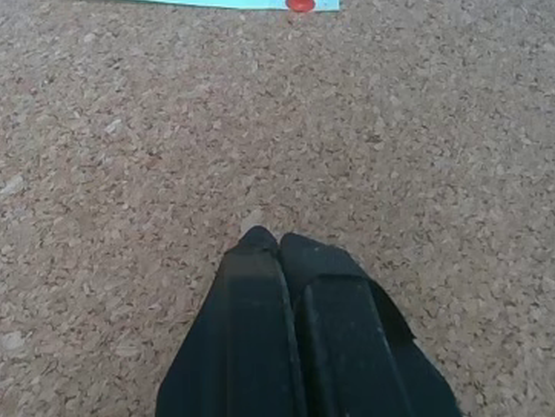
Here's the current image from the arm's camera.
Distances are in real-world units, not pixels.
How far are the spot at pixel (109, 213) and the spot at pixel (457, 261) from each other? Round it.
7 cm
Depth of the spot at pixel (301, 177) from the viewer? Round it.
12 cm
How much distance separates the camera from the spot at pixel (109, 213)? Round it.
12 cm
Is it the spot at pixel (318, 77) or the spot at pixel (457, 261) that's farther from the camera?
the spot at pixel (318, 77)
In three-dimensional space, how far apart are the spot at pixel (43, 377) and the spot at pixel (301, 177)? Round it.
6 cm
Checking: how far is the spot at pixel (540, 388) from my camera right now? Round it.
10 cm
